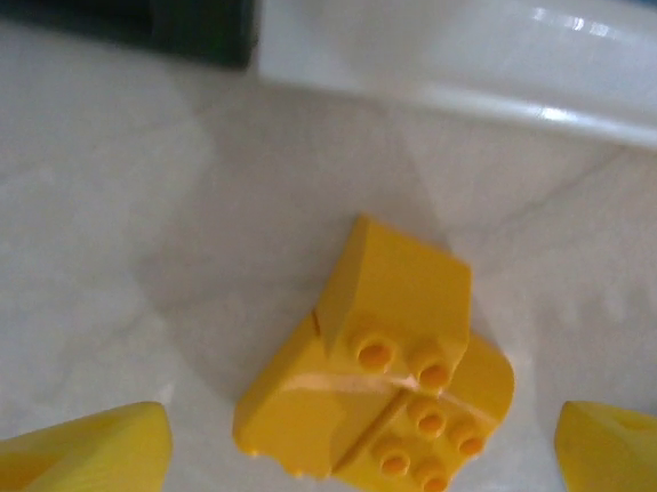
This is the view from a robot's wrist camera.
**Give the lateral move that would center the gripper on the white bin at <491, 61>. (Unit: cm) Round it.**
right 2 cm

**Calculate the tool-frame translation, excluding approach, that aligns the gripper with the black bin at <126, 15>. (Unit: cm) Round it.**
left 4 cm, then up 8 cm

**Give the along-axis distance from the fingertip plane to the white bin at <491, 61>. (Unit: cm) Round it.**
2 cm

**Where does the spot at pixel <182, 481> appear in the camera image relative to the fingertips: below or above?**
below

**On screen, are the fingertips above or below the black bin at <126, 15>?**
below

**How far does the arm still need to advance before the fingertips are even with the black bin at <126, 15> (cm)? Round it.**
1 cm

